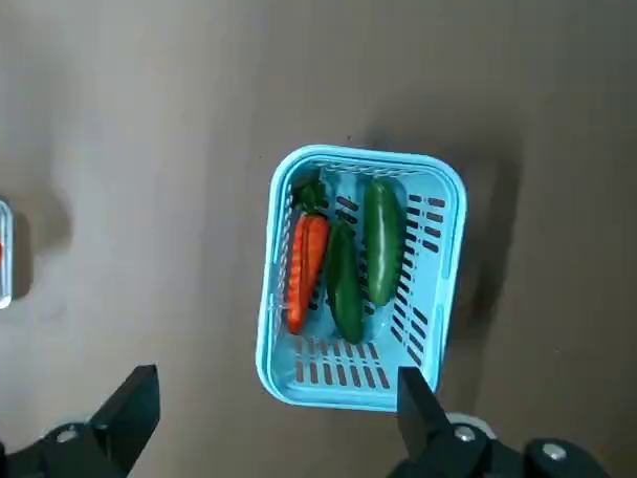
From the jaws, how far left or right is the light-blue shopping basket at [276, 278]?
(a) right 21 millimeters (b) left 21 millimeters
b

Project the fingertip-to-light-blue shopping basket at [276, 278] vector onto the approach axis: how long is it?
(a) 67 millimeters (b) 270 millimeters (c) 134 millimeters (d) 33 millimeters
b

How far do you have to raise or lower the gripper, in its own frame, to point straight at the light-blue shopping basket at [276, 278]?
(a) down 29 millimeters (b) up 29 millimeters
a

